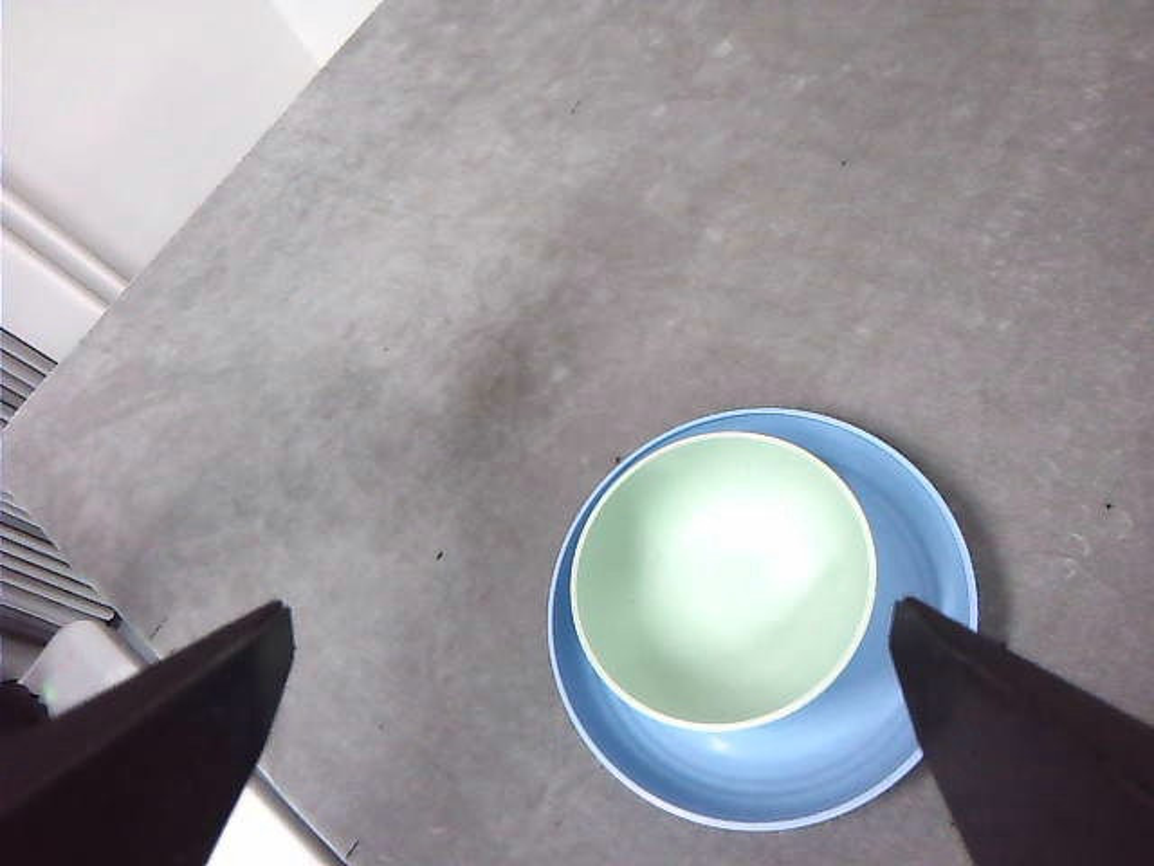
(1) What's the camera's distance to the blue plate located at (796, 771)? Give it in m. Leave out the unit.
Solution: 0.355
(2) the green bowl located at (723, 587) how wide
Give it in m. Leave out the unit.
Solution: 0.135
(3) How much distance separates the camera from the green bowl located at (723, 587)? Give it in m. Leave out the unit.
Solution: 0.407
